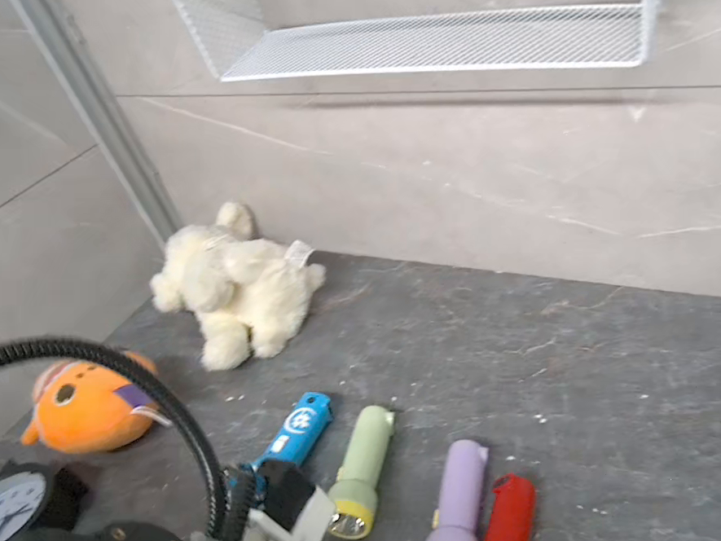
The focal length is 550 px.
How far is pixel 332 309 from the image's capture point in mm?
750

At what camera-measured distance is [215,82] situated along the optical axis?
0.797m

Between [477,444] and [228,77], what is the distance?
0.425 metres

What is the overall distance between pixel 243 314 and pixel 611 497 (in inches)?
18.46

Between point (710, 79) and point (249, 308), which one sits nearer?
point (710, 79)

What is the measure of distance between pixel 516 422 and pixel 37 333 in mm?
689

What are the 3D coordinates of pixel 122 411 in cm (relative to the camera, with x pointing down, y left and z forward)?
(13.9, 23.4, 62.9)

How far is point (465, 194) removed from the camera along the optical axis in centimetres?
68.4

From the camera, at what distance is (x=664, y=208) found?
55.1 centimetres

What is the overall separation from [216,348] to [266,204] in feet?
0.851

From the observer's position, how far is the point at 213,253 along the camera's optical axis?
0.701 meters

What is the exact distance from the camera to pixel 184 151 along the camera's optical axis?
0.907 meters

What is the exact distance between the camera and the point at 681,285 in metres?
0.588

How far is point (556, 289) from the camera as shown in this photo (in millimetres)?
649

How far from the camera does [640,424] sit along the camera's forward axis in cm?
47.3

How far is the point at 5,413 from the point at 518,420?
69.6 cm

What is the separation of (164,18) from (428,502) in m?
0.630

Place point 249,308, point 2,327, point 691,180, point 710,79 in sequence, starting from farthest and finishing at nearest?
point 2,327, point 249,308, point 691,180, point 710,79

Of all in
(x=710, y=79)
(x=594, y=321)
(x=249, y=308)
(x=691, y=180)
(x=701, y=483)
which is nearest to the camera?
(x=701, y=483)

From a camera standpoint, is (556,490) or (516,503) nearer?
(516,503)

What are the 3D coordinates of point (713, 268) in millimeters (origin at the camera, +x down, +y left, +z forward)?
(-5, -401, 555)

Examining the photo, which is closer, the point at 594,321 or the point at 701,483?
the point at 701,483

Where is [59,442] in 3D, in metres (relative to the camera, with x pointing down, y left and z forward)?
(0.167, 0.291, 0.626)
